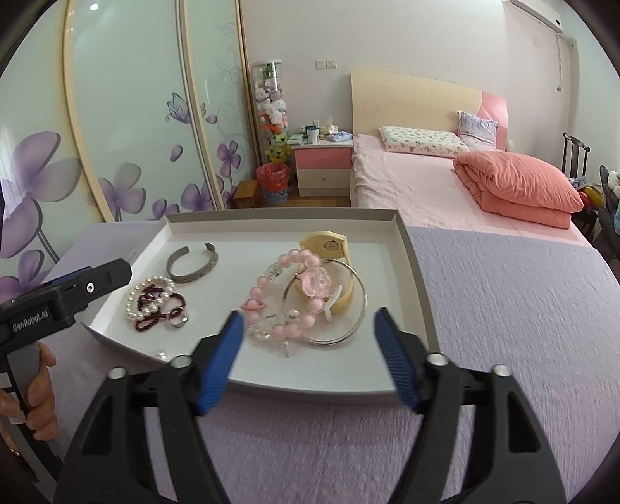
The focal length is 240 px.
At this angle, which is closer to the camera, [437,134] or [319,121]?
[437,134]

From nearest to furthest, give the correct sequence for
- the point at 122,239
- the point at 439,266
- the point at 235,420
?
the point at 235,420 → the point at 439,266 → the point at 122,239

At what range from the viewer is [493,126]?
1395mm

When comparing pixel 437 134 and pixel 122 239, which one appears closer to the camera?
pixel 122 239

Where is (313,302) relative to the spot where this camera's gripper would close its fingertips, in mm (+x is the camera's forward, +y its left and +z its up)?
(49, -2, -2)

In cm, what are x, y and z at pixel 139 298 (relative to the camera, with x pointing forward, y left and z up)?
(21.9, 19.5, -5.3)

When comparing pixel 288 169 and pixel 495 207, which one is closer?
pixel 495 207

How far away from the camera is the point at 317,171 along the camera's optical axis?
181.0 cm

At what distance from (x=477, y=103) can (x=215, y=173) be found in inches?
88.00

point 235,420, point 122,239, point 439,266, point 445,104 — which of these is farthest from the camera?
point 445,104

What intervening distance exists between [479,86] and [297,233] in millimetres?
2340

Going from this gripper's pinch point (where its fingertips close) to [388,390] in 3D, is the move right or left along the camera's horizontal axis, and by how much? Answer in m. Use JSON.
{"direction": "right", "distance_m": 0.044}

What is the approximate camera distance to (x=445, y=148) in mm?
1352

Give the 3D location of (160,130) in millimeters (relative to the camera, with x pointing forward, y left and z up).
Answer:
(911, 747, 610)

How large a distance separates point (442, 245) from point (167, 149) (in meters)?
1.27

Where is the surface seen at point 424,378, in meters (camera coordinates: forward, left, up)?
(0.066, -0.039, -0.043)

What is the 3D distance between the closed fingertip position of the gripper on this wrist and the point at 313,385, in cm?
6.4

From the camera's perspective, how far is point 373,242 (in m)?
0.27

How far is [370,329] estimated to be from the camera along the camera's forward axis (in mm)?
185

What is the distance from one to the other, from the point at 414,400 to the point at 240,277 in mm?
214

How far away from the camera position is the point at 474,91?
1.33 m

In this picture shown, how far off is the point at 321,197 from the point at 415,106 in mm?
1142

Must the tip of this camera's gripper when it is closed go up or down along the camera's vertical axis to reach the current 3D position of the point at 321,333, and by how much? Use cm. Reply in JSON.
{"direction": "down", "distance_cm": 3.0}

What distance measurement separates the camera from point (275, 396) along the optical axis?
0.14m

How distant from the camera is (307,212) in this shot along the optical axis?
0.29m

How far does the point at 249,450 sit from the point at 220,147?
1.71m

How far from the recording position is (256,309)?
19.8cm
